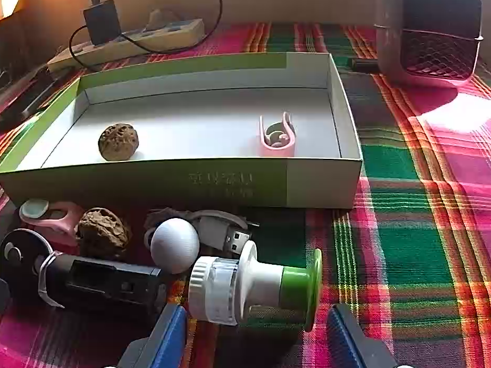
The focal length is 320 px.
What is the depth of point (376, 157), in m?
0.20
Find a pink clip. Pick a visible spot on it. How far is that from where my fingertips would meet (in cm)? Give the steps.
Where the fingertips would meet: pixel (256, 319), depth ~ 12.9 cm
Pink clip: pixel (277, 139), depth ~ 20.1 cm
Ahead = object depth - fingertip depth = 20.1 - 12.9 = 7.2 cm
Right of the fingertips ~ 1.4 cm
Down from the fingertips ~ -9.5 cm
Distance = sqrt(ahead**2 + right**2 + down**2) = sqrt(7.2**2 + 1.4**2 + (-9.5)**2) = 12.0 cm
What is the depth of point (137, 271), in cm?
13.2
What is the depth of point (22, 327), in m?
0.14
